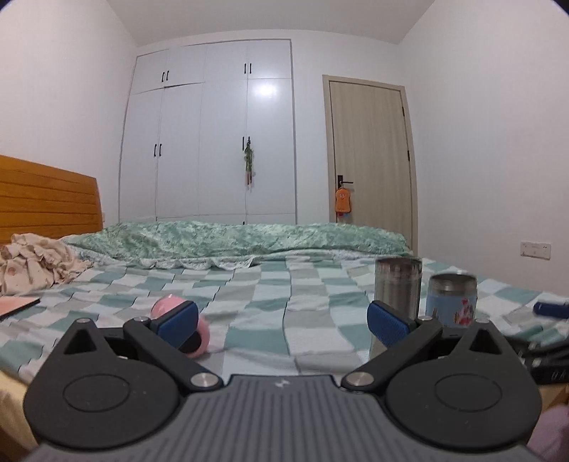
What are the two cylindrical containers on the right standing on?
They are standing on the patterned sheet covering the bed.

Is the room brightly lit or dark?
The room is fairly bright, with the white walls clearly visible.

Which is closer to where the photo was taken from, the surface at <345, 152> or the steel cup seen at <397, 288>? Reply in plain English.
That's the steel cup seen at <397, 288>.

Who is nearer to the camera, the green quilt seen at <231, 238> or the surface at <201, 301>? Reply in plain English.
The surface at <201, 301>, it seems.

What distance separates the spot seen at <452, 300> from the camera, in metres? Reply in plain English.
Its depth is about 0.3 m.

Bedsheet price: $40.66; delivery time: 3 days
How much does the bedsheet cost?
The bedsheet costs $40.66.

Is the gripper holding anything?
No, the gripper is open and doesn't appear to be holding anything.

